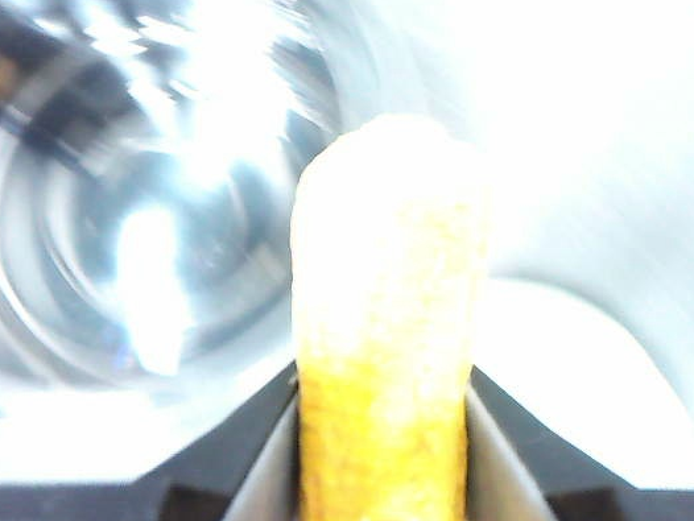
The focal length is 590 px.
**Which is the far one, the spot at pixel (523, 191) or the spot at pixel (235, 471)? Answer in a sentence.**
Measured from the camera, the farther of the spot at pixel (523, 191) and the spot at pixel (235, 471) is the spot at pixel (523, 191).

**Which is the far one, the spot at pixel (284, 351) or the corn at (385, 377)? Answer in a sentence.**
Measured from the camera, the farther of the spot at pixel (284, 351) and the corn at (385, 377) is the spot at pixel (284, 351).

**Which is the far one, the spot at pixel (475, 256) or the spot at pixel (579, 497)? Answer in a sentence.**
Measured from the camera, the farther of the spot at pixel (475, 256) and the spot at pixel (579, 497) is the spot at pixel (475, 256).

